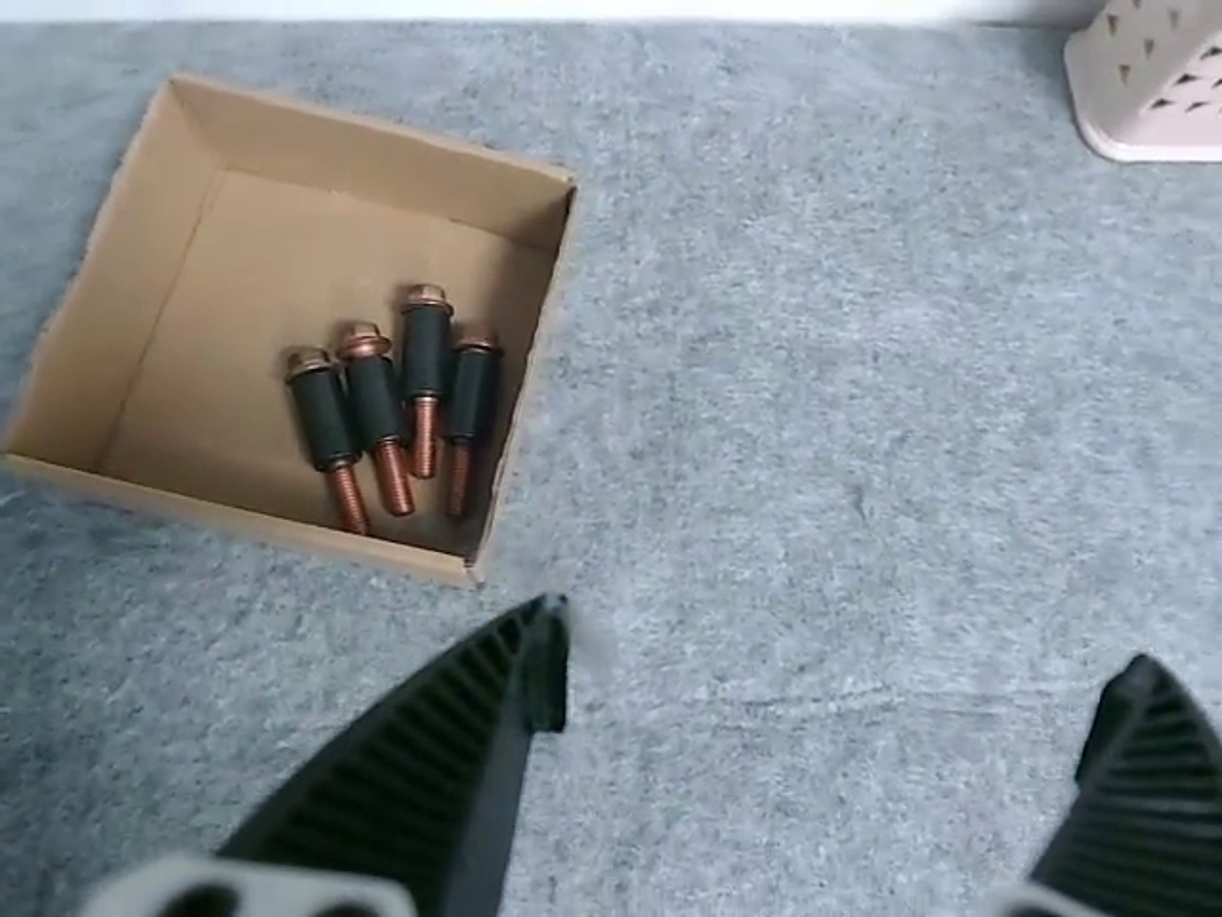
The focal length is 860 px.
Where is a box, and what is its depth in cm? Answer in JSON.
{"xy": [115, 287], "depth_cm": 31.6}
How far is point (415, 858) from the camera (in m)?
0.082
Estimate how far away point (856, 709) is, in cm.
31.9
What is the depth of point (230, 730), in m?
0.299
